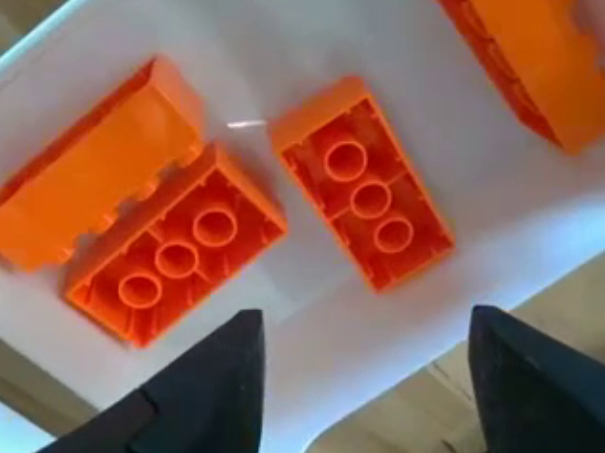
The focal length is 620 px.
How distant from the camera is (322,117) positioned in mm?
182

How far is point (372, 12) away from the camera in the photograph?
0.615ft

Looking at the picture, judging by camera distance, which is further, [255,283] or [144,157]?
[255,283]

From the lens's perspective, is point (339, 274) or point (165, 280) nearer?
point (165, 280)

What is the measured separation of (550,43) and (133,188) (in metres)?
0.121

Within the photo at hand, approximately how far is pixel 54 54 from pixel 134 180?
0.046m

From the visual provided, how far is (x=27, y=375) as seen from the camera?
23.7 cm

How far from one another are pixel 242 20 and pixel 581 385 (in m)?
0.145

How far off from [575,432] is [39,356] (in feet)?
0.481

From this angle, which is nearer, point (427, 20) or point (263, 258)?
point (427, 20)

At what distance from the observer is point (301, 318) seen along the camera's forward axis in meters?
0.232

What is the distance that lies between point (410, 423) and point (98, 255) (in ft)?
0.546

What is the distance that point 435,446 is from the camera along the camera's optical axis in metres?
0.293

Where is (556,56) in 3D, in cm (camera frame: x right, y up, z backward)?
(7.0, 4.7, -17.1)

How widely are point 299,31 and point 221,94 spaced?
31 millimetres

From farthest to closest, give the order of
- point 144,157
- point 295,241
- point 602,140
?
1. point 295,241
2. point 602,140
3. point 144,157

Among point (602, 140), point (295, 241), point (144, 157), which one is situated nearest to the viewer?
point (144, 157)

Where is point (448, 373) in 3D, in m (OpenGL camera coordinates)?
(0.064, -0.065, -0.272)

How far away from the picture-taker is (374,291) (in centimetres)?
21.0

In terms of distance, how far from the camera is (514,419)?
0.279 feet

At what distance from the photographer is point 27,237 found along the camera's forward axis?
173 mm

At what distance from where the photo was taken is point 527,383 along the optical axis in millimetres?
80

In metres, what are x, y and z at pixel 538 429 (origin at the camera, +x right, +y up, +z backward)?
(0.030, -0.026, -0.078)
